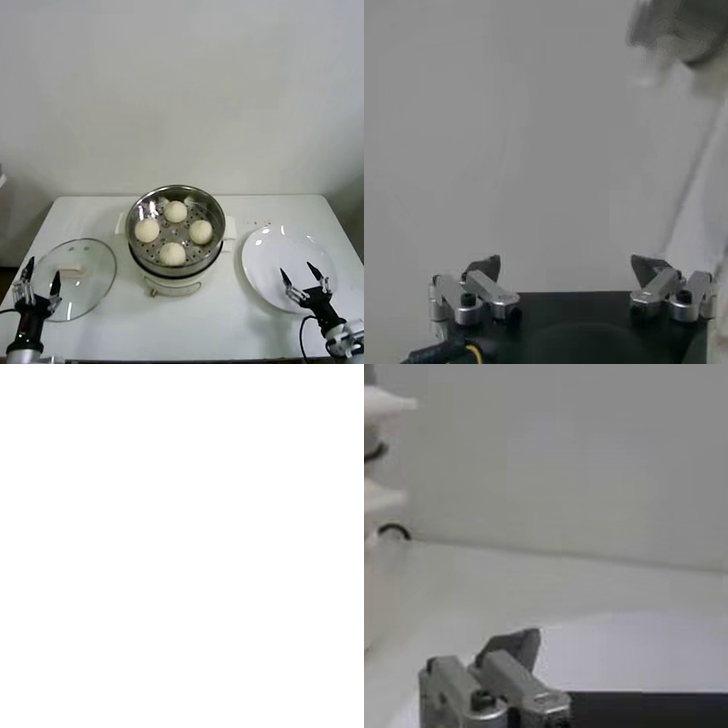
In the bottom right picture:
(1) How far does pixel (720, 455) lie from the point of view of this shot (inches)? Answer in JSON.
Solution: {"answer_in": 21.7}
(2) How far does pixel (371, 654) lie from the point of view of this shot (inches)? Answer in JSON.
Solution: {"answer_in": 17.3}
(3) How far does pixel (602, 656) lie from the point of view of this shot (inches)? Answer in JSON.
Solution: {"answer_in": 15.7}
